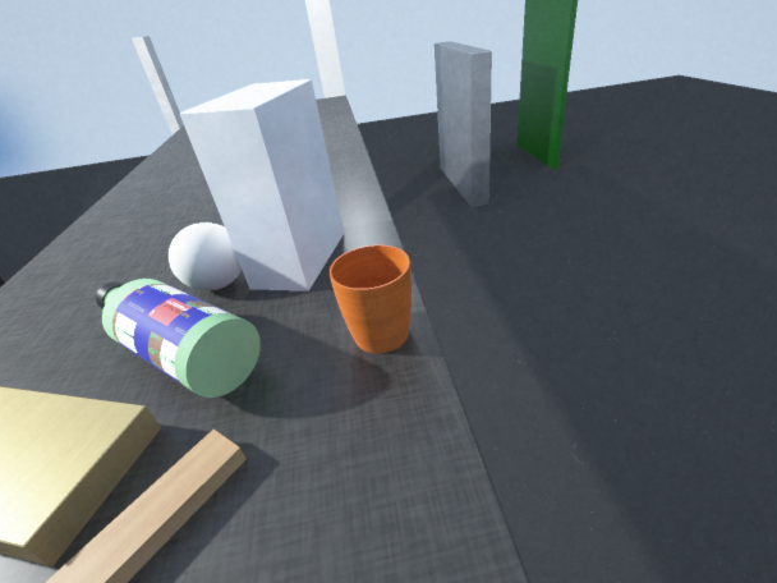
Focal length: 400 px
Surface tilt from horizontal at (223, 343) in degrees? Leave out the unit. 90
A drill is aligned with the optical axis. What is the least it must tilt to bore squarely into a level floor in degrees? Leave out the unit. 54
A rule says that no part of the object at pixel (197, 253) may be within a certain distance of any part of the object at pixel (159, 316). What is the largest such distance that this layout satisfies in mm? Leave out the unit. 22
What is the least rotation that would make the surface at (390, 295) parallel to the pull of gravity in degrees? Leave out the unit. 2
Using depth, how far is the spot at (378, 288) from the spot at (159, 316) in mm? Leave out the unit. 178
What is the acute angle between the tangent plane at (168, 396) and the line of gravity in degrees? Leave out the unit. 90
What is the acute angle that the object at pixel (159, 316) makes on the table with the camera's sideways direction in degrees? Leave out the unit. 35
